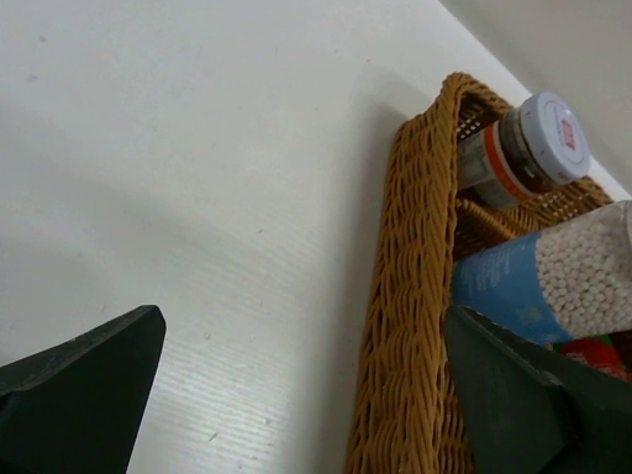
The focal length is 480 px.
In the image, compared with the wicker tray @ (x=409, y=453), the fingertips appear higher.
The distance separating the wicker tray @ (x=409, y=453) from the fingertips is 10.1 cm.
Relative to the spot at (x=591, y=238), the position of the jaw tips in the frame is lower.
